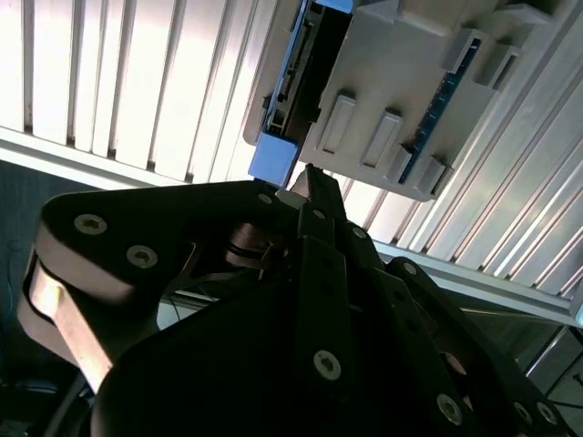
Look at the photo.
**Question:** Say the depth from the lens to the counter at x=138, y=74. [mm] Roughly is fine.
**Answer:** approx. 325 mm

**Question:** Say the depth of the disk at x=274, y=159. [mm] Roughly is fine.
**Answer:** approx. 198 mm

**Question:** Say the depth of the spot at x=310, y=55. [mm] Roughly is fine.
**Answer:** approx. 176 mm

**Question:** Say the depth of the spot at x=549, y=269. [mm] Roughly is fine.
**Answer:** approx. 435 mm

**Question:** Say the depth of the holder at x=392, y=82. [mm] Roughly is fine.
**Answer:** approx. 322 mm

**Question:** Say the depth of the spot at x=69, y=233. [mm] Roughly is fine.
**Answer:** approx. 75 mm

